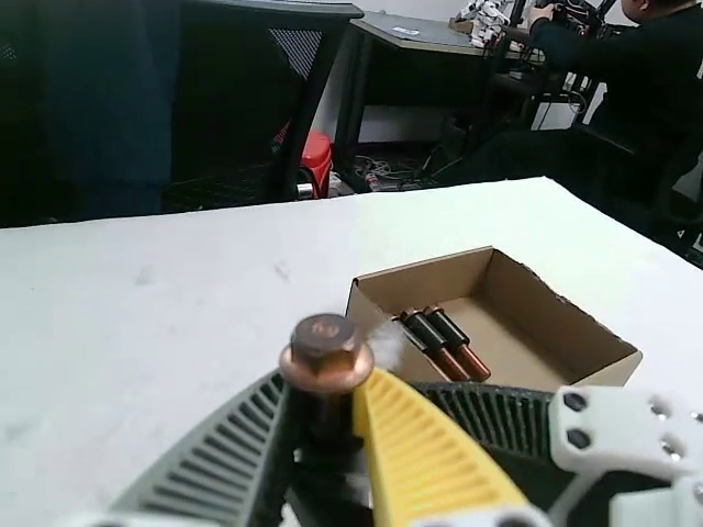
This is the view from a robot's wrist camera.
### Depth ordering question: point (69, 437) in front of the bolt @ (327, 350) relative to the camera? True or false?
False.

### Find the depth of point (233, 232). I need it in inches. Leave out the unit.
18.5

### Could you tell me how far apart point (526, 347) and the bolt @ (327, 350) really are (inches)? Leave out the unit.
13.3

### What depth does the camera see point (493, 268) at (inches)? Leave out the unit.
17.4

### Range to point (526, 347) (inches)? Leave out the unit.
16.0

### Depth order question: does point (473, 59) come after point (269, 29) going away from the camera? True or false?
True.

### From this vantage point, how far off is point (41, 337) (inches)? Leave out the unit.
12.9

